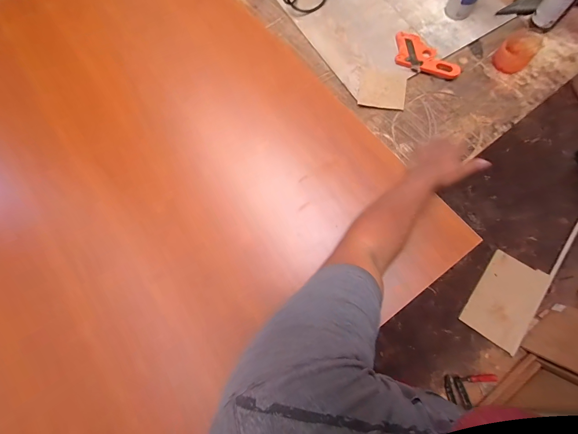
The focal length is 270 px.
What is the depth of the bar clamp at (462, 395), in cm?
114.5
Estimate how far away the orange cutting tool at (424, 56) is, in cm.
68.5
